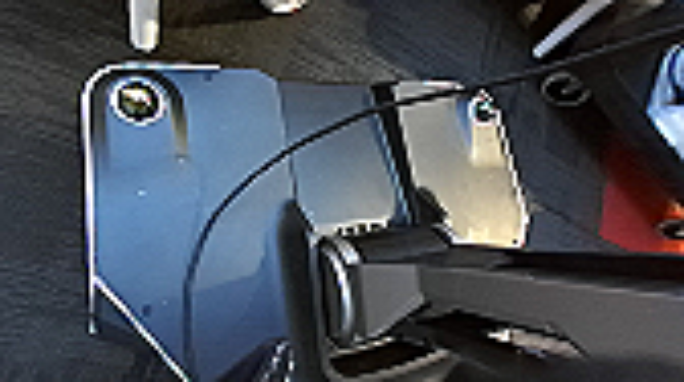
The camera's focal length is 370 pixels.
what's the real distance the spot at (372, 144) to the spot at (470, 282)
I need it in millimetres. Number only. 371
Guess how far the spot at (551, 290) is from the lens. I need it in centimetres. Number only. 20.8
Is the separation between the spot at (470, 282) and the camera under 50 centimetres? yes
